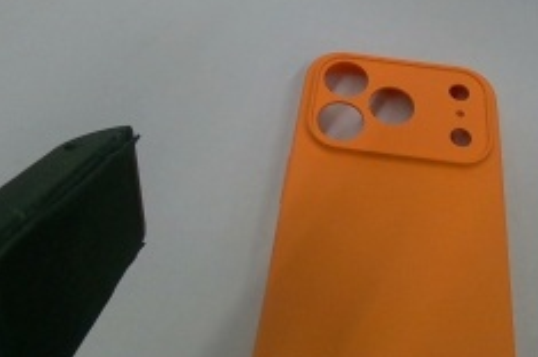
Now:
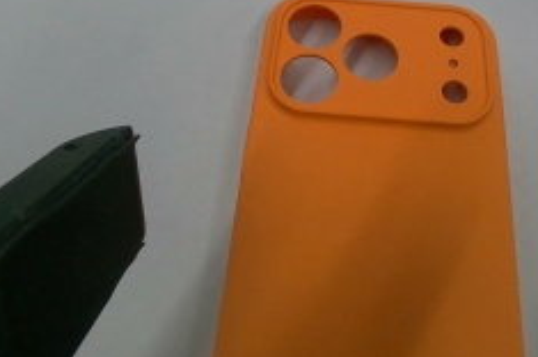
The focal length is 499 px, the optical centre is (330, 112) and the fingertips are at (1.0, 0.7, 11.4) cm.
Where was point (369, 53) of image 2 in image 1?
[390, 103]
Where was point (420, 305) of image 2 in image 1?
[425, 312]
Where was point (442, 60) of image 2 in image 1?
[451, 111]
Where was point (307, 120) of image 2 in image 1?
[338, 154]
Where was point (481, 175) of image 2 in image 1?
[482, 206]
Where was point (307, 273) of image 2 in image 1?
[333, 282]
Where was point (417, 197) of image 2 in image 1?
[427, 222]
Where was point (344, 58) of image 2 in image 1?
[369, 105]
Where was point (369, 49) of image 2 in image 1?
[390, 99]
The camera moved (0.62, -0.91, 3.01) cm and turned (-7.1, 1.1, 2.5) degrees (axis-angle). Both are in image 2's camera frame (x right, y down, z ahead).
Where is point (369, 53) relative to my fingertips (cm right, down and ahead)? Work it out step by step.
Same point in image 1: (390, 103)
Lens distortion: small
With the camera's turn undone = (390, 103) rotated by (7.1, -1.1, -2.5) degrees = (379, 38)
Disparity in y = 38 - 53 = -15 px
Pixels from centre = 38 - 112 = -74 px
Depth = (focal length * move down - pixels from centre * move ahead) / disparity = (499 * (-0.91) - (-74) * 3.01) / (-15) = (-454.09 - (-222.74)) / (-15) = -231.35 / (-15) = 15.4 cm
Right of the camera = (x - centre x) * depth / focal length = (369 - 330) * 15.4 / 499 = 1.2 cm
Down from the camera = (y - centre y) * depth / focal length = (53 - 112) * 15.4 / 499 = -1.8 cm
Offset = (right, down, depth) - fingertips = (1.2, -1.8, 15.4) - (1.0, 0.7, 11.4) = (0.2, -2.5, 4.0) cm
Between the fingers? no
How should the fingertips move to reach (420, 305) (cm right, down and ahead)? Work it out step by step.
Same point in image 1: (425, 312)
Lens distortion: small
With the camera's turn undone = (425, 312) rotated by (7.1, -1.1, -2.5) degrees = (418, 239)
Disparity in y = 239 - 305 = -66 px
Pixels from centre = 239 - 112 = 127 px
Depth = (focal length * move down - pixels from centre * move ahead) / disparity = (499 * (-0.91) - 127 * 3.01) / (-66) = (-454.09 - 382.27) / (-66) = -836.36 / (-66) = 12.7 cm
Right of the camera = (x - centre x) * depth / focal length = (420 - 330) * 12.7 / 499 = 2.3 cm
Down from the camera = (y - centre y) * depth / focal length = (305 - 112) * 12.7 / 499 = 4.9 cm
Offset = (right, down, depth) - fingertips = (2.3, 4.9, 12.7) - (1.0, 0.7, 11.4) = (1.3, 4.2, 1.3) cm
Between the fingers? no
